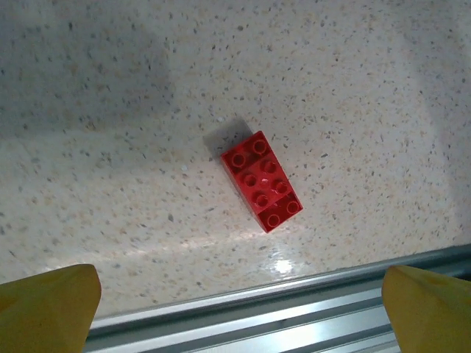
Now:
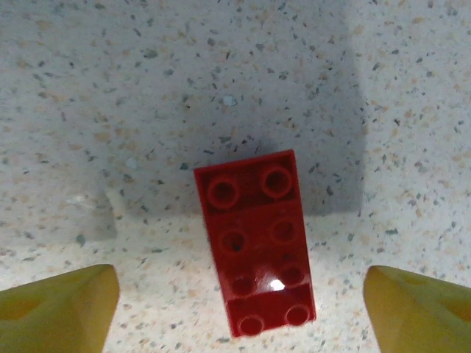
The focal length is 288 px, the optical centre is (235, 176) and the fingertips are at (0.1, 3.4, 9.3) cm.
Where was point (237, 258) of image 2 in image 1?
[255, 188]
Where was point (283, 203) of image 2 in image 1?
[266, 156]
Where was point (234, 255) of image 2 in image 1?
[253, 187]
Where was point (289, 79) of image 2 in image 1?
[245, 98]
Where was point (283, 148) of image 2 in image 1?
[256, 131]
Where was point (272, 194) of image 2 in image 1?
[259, 152]
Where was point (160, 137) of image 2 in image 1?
[194, 148]
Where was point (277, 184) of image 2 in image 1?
[260, 147]
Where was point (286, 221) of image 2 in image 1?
[270, 163]
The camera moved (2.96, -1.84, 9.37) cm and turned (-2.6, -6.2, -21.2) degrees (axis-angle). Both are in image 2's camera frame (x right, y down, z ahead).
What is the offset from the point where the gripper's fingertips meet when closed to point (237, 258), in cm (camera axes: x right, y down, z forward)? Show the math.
Match in image 1: (255, 188)
Lens distortion: small
Without the rotation = (255, 188) rotated by (2.6, 6.2, 21.2) degrees = (283, 188)
Shift in y = 188 - 258 = -70 px
Pixels from centre = 188 - 176 = 12 px
Depth = (focal length × move down - pixels from centre × move ahead) / shift = (288 × (-1.84) - 12 × 9.37) / (-70) = (-529.92 - 112.44) / (-70) = -642.36 / (-70) = 9.2 cm
Right of the camera = (x - centre x) × depth / focal length = (237 - 235) × 9.2 / 288 = 0.1 cm
Down from the camera = (y - centre y) × depth / focal length = (258 - 176) × 9.2 / 288 = 2.6 cm
From the fingertips = (right, down, depth) - fingertips = (0.1, 2.6, 9.2) - (0.1, 3.4, 9.3) = (0.0, -0.8, -0.1) cm
Is that point where the fingertips would close? yes
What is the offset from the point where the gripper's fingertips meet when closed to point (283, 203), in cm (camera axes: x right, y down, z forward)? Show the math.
Match in image 1: (266, 156)
Lens distortion: small
Without the rotation = (266, 156) rotated by (2.6, 6.2, 21.2) degrees = (305, 161)
Shift in y = 161 - 203 = -42 px
Pixels from centre = 161 - 176 = -15 px
Depth = (focal length × move down - pixels from centre × move ahead) / shift = (288 × (-1.84) - (-15) × 9.37) / (-42) = (-529.92 - (-140.55)) / (-42) = -389.37 / (-42) = 9.3 cm
Right of the camera = (x - centre x) × depth / focal length = (283 - 235) × 9.3 / 288 = 1.6 cm
Down from the camera = (y - centre y) × depth / focal length = (203 - 176) × 9.3 / 288 = 0.9 cm
From the fingertips = (right, down, depth) - fingertips = (1.6, 0.9, 9.3) - (0.1, 3.4, 9.3) = (1.5, -2.5, 0.0) cm
Is that point where the fingertips would close? no
